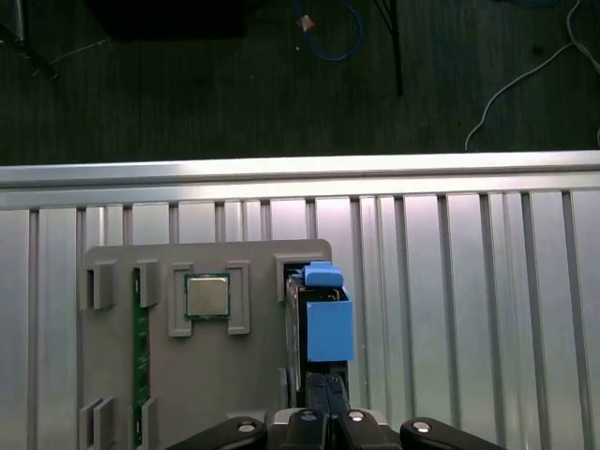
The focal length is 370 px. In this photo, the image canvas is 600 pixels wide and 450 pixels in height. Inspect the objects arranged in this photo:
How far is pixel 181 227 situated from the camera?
0.318 metres

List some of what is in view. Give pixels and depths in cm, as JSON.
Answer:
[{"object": "green memory stick", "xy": [140, 347], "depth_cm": 28.6}, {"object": "disk", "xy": [321, 323], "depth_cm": 16.3}, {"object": "processor chip", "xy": [206, 294], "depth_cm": 29.6}]

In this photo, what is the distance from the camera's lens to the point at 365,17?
120.5cm

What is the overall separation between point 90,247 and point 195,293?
0.334 ft

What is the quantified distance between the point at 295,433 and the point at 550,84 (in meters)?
1.523

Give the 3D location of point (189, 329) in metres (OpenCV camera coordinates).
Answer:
(-0.089, 0.081, 0.297)

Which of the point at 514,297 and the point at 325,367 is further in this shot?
the point at 514,297

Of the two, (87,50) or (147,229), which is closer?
(147,229)

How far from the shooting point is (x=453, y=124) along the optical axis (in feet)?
3.935

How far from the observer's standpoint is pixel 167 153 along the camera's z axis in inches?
44.18

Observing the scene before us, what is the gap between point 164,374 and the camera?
30.3 cm

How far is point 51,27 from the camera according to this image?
1135 millimetres

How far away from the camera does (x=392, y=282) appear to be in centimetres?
32.6

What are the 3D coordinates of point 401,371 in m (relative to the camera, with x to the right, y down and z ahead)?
(0.088, 0.124, 0.321)

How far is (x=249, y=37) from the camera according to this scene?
117.1 centimetres

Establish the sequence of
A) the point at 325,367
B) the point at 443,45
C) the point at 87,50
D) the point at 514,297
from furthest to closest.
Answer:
the point at 443,45 → the point at 87,50 → the point at 514,297 → the point at 325,367

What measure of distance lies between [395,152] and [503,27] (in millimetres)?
596

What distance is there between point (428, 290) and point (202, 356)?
0.203 metres
